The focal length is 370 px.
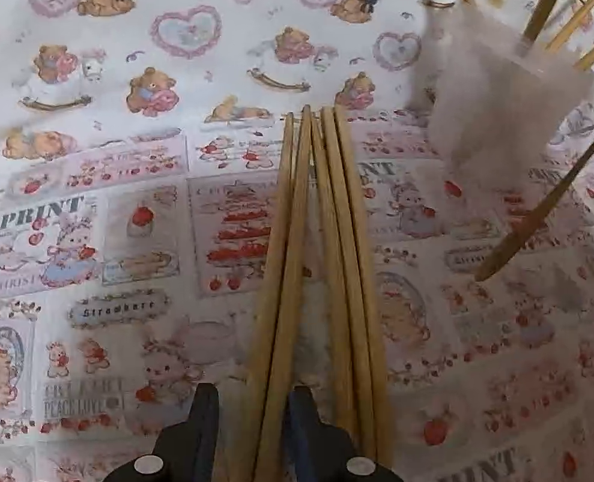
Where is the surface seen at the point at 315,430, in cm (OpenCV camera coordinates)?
(0.6, 4.8, 8.6)

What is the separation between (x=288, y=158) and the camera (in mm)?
199

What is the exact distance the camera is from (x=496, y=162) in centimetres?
20.1

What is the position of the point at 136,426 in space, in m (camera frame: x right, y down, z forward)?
(-0.056, 0.064, 0.108)

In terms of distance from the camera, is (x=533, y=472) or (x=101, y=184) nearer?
(x=533, y=472)

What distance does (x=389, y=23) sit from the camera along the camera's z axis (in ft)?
0.64

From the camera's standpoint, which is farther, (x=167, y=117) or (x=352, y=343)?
(x=167, y=117)

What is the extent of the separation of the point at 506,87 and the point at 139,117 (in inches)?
8.05

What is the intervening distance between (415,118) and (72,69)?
0.22 m

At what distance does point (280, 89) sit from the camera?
216 millimetres

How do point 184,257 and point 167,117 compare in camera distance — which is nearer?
point 184,257

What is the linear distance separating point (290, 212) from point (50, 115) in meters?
0.15

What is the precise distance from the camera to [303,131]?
0.22m

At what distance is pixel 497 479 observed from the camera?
0.359 feet

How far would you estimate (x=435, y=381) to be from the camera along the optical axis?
0.437 feet

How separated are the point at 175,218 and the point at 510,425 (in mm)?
178

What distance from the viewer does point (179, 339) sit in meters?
0.13
